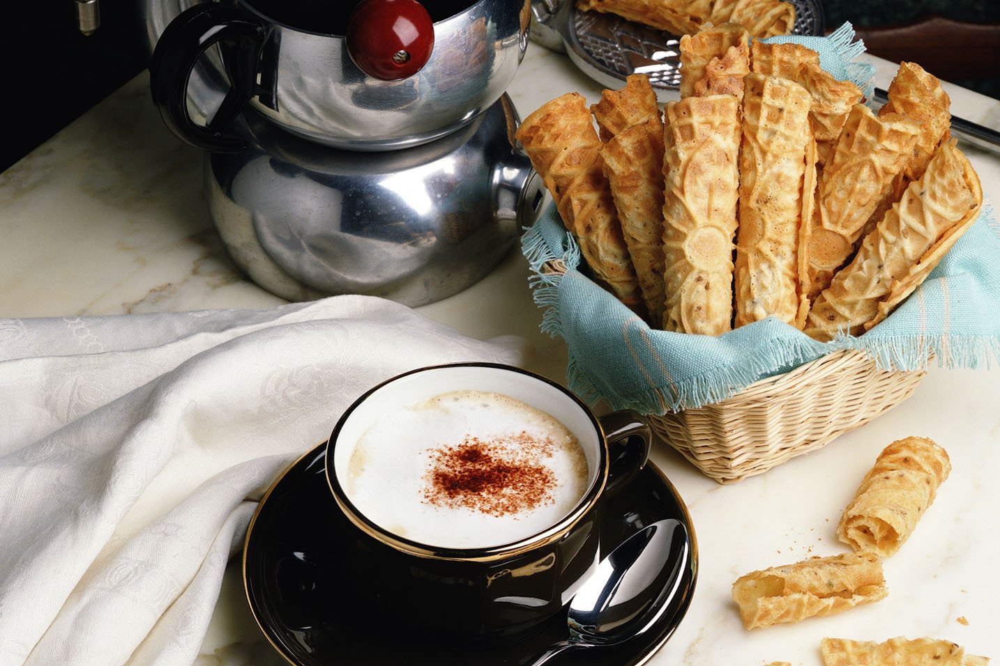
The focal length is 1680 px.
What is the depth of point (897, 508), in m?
0.64
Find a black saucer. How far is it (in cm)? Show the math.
Pixel: (399, 661)
Endpoints: (248, 594), (669, 634)
Size in the image = sqrt((669 - 248)**2 + (634 - 594)**2) = 423 px
Real size ~ 14.7 cm
Depth = focal length * real size / size in the image = 1680 * 14.7 / 423 = 58.4 cm
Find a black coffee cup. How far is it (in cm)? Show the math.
Pixel: (502, 562)
Endpoints: (375, 591), (636, 415)
Size in the image = sqrt((636 - 375)**2 + (591 - 415)**2) = 315 px
Real size ~ 10.7 cm
Depth = focal length * real size / size in the image = 1680 * 10.7 / 315 = 57.1 cm
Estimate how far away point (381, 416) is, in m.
0.61
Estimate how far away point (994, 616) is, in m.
0.63
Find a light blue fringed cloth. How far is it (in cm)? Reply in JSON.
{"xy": [728, 362], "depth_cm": 62.4}
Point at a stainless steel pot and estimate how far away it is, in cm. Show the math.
Pixel: (372, 210)
Endpoints: (215, 220), (539, 203)
Size in the image = sqrt((539 - 215)**2 + (220 - 203)**2) = 324 px
Real size ~ 14.3 cm
Depth = focal length * real size / size in the image = 1680 * 14.3 / 324 = 74.1 cm
